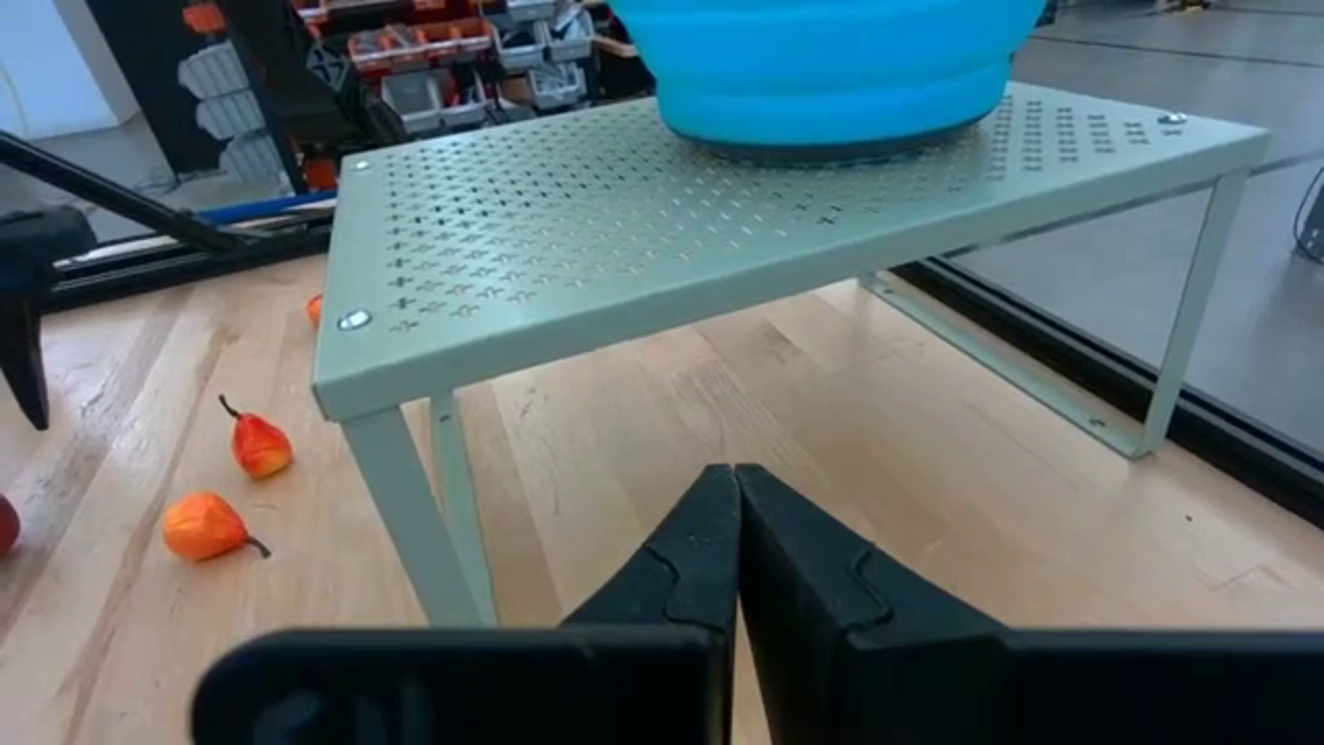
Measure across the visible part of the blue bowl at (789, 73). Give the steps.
True size: about 12.9 cm
Edges: (654, 74), (1008, 74)
Size in pixels = 1008 - 654 = 354 px
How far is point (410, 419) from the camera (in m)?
0.41
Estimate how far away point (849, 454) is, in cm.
34.0
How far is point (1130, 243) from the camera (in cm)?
239.2
